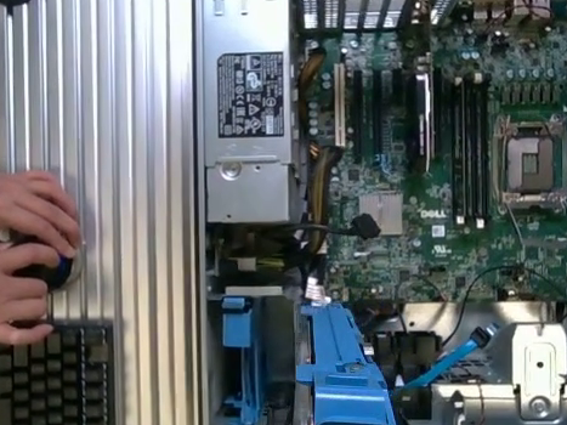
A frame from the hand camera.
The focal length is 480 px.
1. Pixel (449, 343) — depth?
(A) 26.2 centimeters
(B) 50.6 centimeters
B
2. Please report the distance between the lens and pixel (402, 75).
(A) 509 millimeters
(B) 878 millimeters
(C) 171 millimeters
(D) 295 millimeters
A
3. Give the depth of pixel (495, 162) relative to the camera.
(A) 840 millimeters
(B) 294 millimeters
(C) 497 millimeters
C
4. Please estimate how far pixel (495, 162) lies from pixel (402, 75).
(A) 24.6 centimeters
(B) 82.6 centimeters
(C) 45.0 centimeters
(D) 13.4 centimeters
D
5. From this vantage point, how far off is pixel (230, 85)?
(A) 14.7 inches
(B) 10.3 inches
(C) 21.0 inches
A
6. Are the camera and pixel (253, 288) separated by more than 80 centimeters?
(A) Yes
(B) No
B
